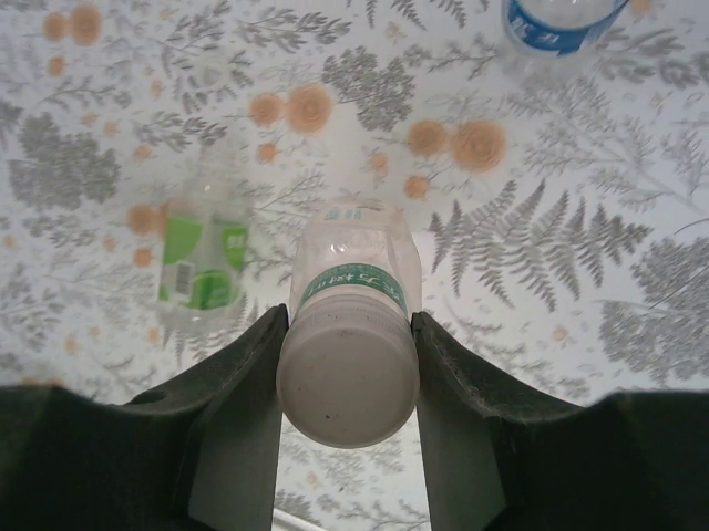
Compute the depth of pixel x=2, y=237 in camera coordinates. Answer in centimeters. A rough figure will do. 50 centimeters.
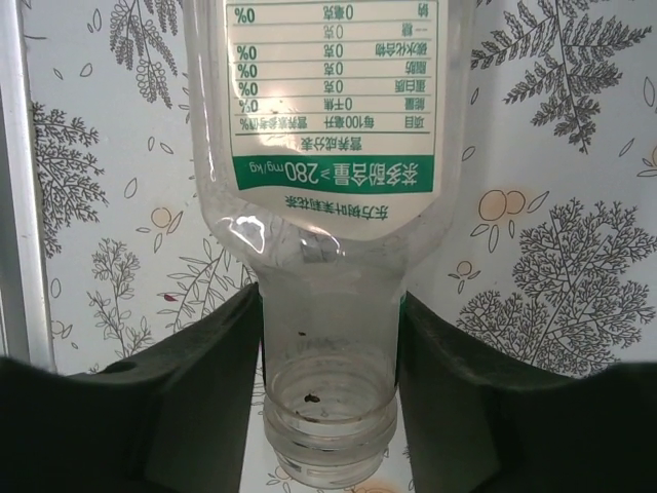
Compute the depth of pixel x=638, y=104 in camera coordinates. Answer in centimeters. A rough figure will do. 13 centimeters.
